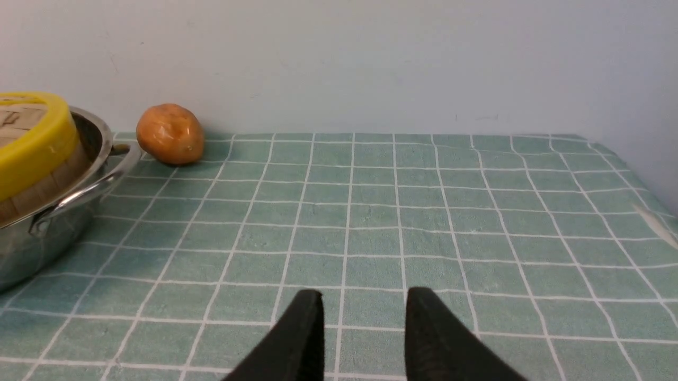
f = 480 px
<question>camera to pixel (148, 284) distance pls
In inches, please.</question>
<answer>approximately 14.4 in</answer>
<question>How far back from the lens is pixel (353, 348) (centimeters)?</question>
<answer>approximately 30.4 cm</answer>
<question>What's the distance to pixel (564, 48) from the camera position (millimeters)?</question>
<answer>approximately 494 mm</answer>
